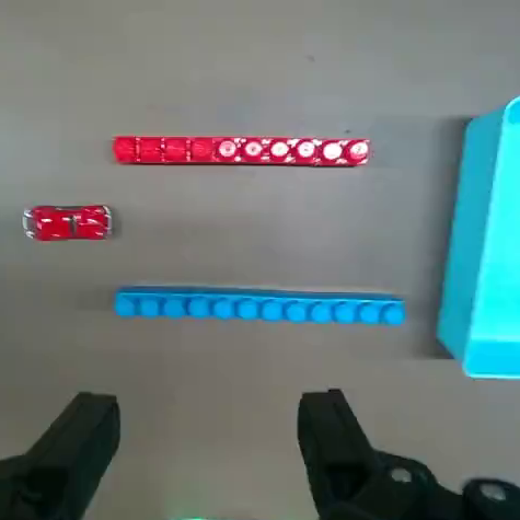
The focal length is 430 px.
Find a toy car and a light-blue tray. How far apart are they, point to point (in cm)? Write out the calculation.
Toy car: at (66, 222), depth: about 54.4 cm
Light-blue tray: at (459, 252), depth: about 54.0 cm
Gap across the image: about 50.6 cm
Depth gap = 54.4 - 54.0 = 0.4 cm
Total distance = sqrt(gap across the image^2 + depth gap^2) = sqrt(50.6^2 + 0.4^2) = 50.6 cm
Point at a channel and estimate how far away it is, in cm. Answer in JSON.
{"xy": [245, 224], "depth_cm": 57.1}
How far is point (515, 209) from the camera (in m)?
0.556
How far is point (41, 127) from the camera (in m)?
0.552
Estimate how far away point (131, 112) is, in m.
0.545
